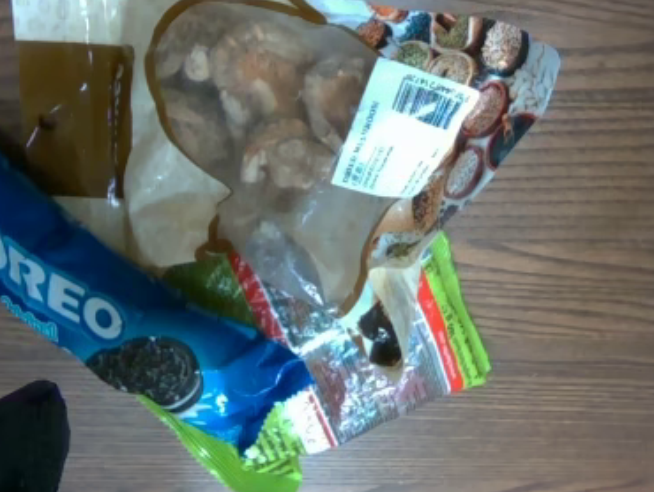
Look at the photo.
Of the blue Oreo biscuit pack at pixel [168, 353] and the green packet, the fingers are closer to the blue Oreo biscuit pack.
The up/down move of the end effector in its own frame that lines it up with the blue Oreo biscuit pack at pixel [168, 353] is 0.078 m down.
